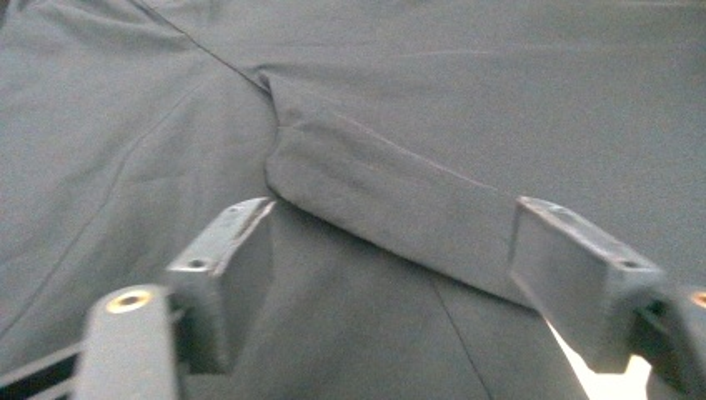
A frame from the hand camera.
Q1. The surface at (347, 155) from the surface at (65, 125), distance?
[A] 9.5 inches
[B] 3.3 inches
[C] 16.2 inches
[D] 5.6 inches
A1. D

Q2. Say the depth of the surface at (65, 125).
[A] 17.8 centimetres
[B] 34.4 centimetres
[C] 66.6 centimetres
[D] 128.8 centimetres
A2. A

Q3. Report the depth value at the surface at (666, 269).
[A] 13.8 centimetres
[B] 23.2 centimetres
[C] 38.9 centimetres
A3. A

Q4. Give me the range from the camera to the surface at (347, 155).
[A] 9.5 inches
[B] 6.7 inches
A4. B

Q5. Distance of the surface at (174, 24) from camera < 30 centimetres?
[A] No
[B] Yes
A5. B

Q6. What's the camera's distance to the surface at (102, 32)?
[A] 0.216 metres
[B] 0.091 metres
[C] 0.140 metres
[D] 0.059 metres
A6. A

